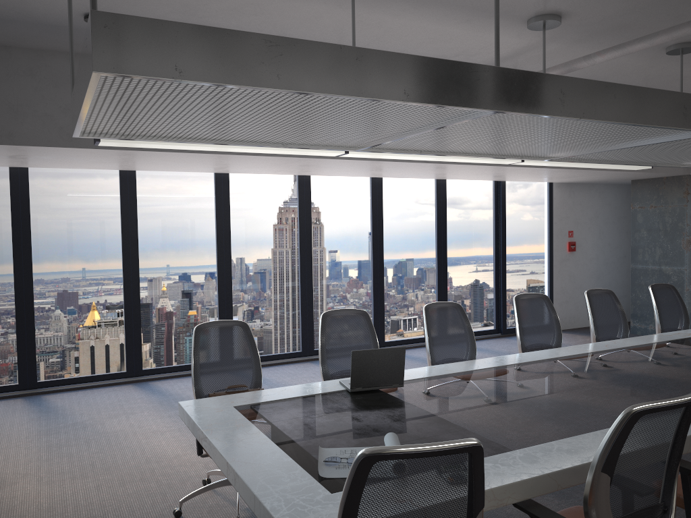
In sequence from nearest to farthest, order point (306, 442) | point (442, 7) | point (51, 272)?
point (306, 442) → point (442, 7) → point (51, 272)

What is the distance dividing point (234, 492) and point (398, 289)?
5241mm

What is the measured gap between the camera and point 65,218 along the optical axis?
6.91 metres

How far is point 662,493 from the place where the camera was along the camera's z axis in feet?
7.88

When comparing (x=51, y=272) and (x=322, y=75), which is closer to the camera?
(x=322, y=75)

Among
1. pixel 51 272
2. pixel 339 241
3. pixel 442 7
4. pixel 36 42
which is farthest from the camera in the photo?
pixel 339 241

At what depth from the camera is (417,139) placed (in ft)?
11.5

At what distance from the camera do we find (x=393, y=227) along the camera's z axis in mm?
8913

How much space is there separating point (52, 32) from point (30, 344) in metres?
3.72

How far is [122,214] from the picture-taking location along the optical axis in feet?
23.5

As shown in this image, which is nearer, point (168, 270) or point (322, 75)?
point (322, 75)

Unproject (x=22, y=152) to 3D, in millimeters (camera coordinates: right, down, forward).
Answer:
(-2903, -956, 5380)

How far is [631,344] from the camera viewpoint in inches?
205

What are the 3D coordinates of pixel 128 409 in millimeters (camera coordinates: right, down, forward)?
(-2218, 1542, 6118)

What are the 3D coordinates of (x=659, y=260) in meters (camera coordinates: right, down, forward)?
(4.95, 0.02, 9.44)

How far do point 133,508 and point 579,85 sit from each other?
3646 millimetres

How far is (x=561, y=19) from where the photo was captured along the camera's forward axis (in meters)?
4.46

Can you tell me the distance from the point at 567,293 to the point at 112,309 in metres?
7.44

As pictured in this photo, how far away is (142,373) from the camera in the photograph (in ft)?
24.1

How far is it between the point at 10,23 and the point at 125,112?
101 inches

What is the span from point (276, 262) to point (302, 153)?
320cm

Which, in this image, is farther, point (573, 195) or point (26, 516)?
point (573, 195)

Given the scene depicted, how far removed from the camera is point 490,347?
8.97m
